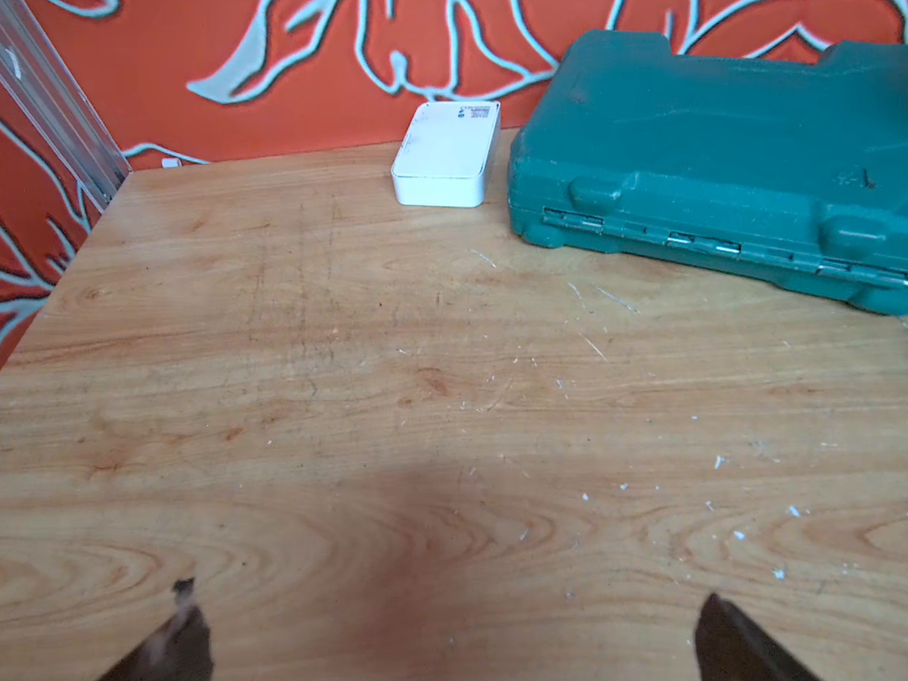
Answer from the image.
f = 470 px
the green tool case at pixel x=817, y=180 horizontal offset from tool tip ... 19.4 cm right
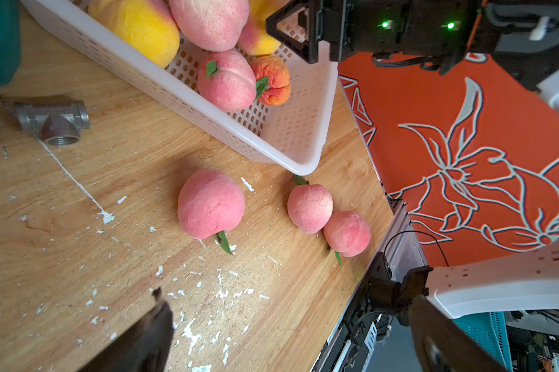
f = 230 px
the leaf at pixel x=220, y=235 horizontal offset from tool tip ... 7.4 cm left
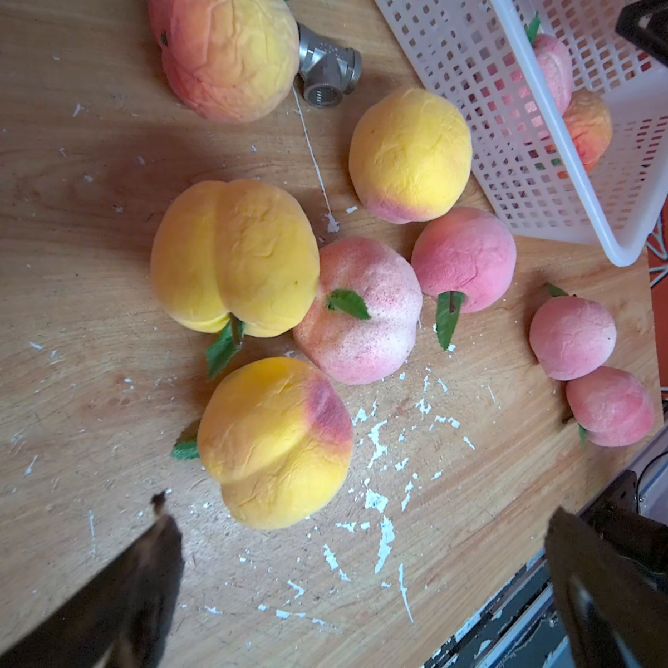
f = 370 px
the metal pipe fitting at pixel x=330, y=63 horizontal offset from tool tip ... 1.4 cm left
